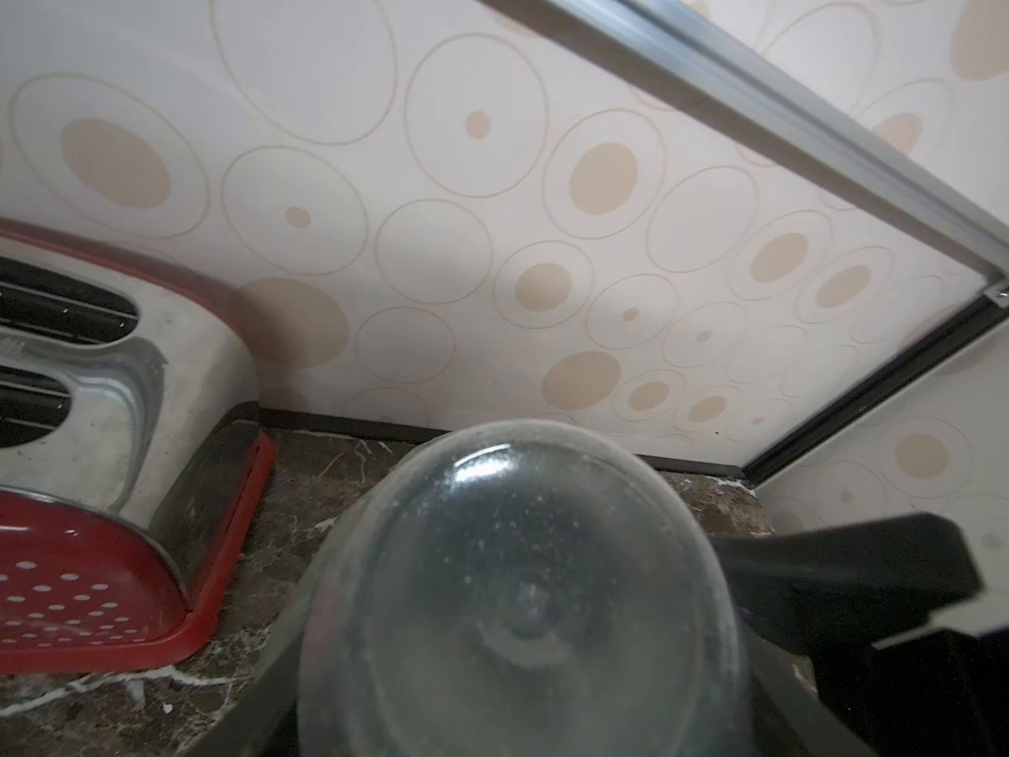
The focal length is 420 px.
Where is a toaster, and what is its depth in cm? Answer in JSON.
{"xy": [99, 450], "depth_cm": 20.2}
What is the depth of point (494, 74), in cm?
29.0
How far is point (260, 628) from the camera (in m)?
0.334
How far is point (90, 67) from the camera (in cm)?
25.2
